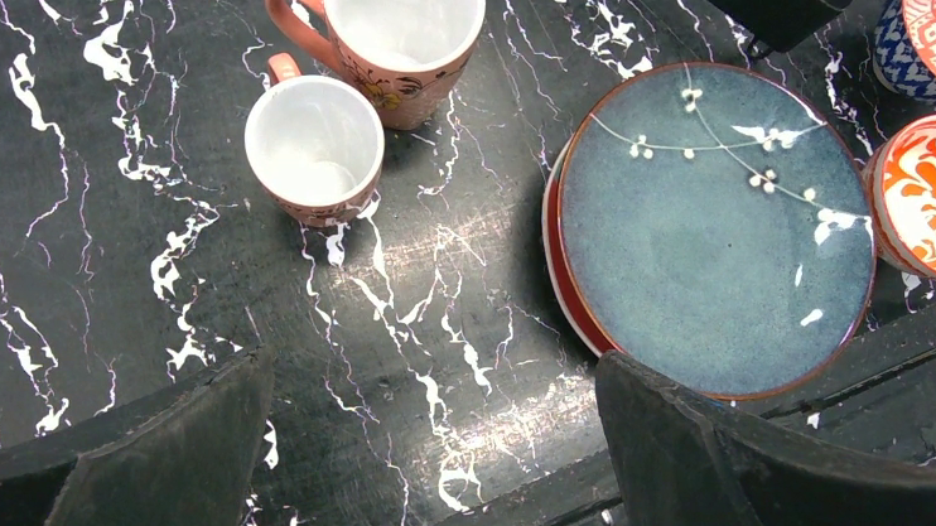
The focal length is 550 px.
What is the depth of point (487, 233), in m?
0.370
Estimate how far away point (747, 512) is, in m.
0.077
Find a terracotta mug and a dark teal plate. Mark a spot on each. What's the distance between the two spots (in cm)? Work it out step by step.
Terracotta mug: pixel (396, 47), depth: about 27.1 cm
Dark teal plate: pixel (715, 221), depth: about 35.1 cm
Offset in the image plane: about 21.4 cm
Depth offset = 35.1 - 27.1 = 8.0 cm
Distance = sqrt(offset in the image plane^2 + depth offset^2) = sqrt(21.4^2 + 8.0^2) = 22.8 cm
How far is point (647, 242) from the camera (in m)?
0.342
